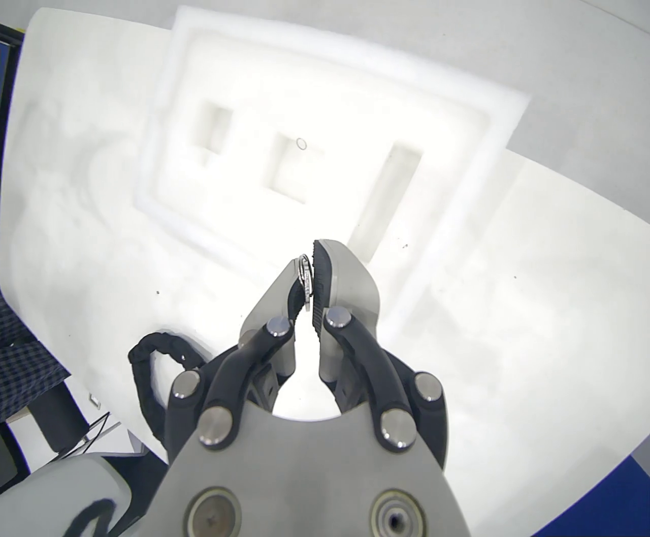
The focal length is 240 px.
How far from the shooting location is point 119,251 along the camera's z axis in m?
0.338

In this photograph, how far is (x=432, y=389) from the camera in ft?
0.213

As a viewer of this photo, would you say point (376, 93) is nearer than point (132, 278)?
Yes

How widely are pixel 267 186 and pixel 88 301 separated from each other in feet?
1.276

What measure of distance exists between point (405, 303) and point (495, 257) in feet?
0.299

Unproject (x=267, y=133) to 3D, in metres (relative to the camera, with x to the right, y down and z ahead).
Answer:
(-0.040, -0.108, 0.210)

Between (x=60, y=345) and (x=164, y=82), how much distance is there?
51.7cm

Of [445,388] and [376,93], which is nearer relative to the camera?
[376,93]

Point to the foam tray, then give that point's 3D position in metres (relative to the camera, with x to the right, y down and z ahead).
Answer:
(326,100), at (0.010, -0.123, 0.187)

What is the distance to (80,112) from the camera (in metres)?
0.324

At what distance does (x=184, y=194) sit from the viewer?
24.3cm

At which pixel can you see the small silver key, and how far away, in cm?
[307,286], 11.3 cm

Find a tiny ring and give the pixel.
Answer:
(302,143)

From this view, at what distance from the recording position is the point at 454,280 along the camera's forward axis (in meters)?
0.211

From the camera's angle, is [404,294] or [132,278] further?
[132,278]

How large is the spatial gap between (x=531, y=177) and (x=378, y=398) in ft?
0.725

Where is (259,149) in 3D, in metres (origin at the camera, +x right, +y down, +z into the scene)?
(-0.049, -0.096, 0.215)

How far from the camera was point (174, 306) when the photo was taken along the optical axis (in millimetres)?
319

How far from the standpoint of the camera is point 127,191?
31.5cm

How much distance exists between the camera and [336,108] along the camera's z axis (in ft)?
0.611
